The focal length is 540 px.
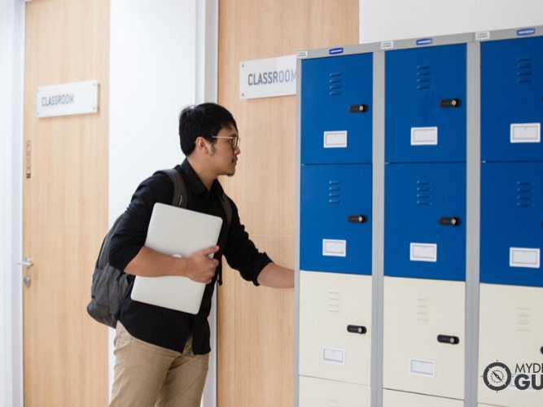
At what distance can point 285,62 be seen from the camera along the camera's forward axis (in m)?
2.87

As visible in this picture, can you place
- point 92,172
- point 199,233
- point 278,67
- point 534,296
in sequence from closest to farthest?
point 534,296, point 199,233, point 278,67, point 92,172

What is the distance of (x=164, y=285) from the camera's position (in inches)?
89.1

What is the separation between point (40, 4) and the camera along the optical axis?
3.92m

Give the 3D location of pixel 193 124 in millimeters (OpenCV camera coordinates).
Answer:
(-346, -348, 2387)

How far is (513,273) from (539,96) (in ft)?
2.09

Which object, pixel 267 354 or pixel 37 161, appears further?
pixel 37 161

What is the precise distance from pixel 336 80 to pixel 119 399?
1.61m

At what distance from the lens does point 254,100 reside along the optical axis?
299 centimetres

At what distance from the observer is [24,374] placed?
4.02 m

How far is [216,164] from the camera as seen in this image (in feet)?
7.85

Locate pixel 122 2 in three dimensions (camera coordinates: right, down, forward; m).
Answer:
(-0.91, -1.24, 3.32)

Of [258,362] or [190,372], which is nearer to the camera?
[190,372]

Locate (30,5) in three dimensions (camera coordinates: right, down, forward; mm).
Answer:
(-1772, -1458, 3987)

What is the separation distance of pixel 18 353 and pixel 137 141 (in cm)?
198

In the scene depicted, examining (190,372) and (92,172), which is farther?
(92,172)

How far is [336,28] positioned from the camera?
9.06ft

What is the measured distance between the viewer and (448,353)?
2014 mm

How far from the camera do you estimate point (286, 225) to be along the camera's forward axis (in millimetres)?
2882

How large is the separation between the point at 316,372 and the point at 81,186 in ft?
7.23

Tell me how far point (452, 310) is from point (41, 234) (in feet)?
9.86

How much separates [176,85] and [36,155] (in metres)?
1.49

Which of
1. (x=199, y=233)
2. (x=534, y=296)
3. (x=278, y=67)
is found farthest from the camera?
(x=278, y=67)
